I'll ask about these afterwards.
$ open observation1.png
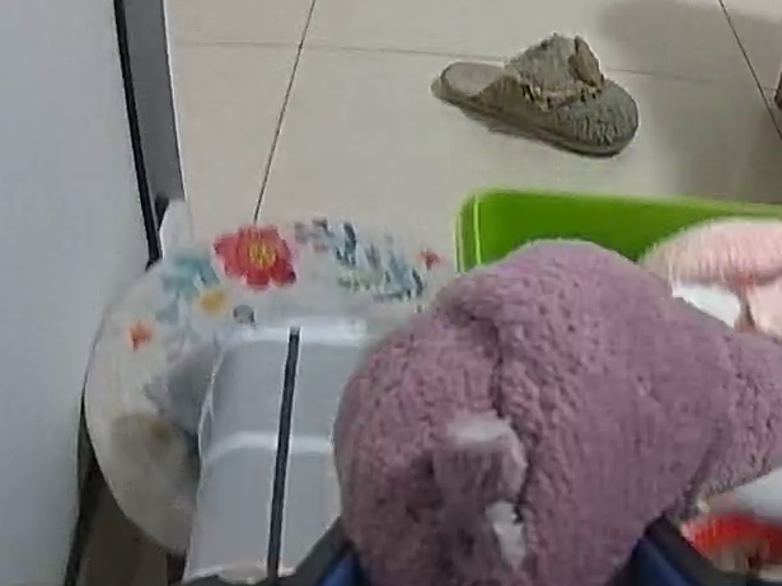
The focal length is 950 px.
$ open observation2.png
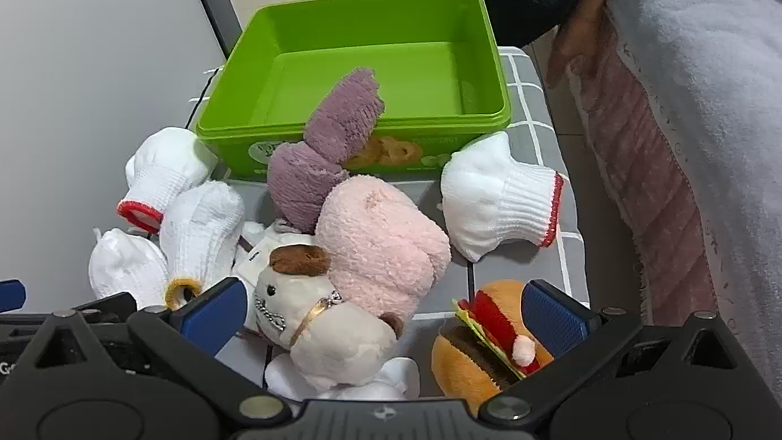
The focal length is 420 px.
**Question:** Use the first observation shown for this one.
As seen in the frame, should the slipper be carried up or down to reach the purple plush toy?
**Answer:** down

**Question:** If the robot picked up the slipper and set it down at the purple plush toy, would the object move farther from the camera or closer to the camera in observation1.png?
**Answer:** closer

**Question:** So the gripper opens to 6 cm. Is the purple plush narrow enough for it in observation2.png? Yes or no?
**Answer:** yes

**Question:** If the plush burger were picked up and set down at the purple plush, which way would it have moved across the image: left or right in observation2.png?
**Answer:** left

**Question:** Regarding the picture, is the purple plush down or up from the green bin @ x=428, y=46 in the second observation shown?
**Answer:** down

